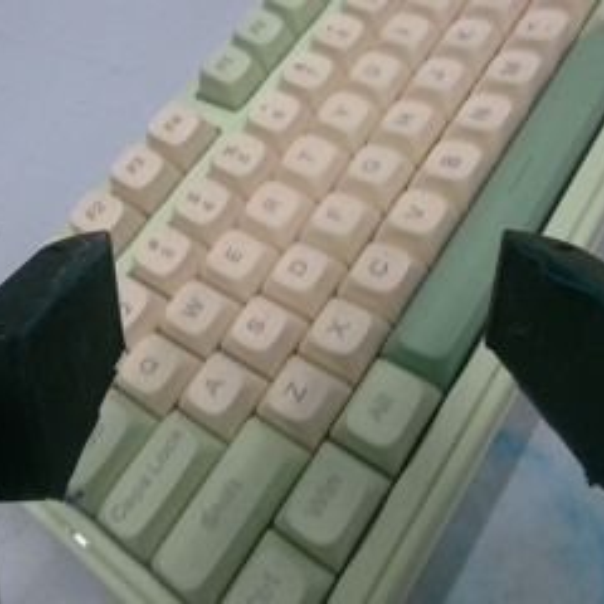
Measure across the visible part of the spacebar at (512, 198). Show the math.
Actual size ≈ 1.7 cm
Endpoints: (489, 184), (545, 218)
Apparent size = √((545 - 489)² + (218 - 184)²) = 66 px
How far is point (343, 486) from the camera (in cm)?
11.7
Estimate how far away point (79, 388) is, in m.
0.089
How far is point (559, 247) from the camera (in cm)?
9.5
